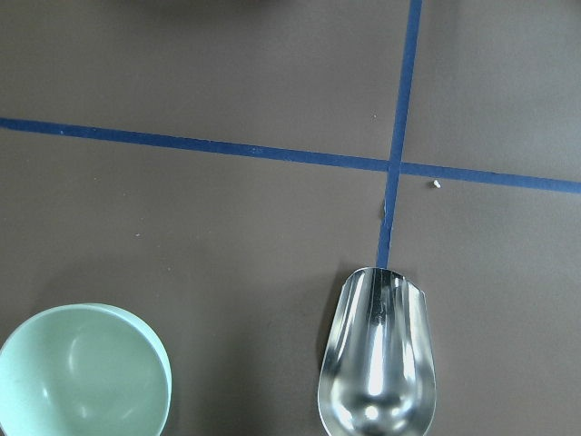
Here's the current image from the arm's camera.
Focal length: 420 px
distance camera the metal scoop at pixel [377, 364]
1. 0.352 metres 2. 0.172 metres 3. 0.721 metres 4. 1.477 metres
1

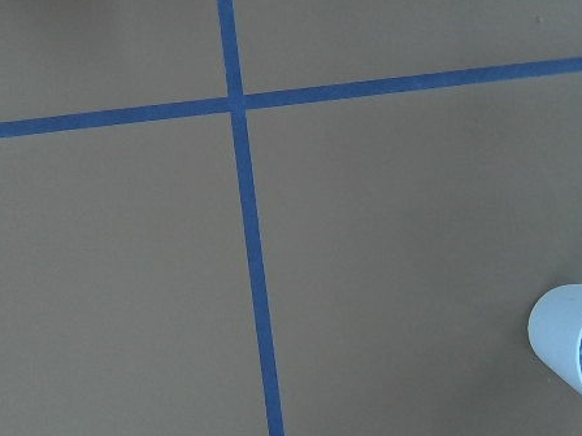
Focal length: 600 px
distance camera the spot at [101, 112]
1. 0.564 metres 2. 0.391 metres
2

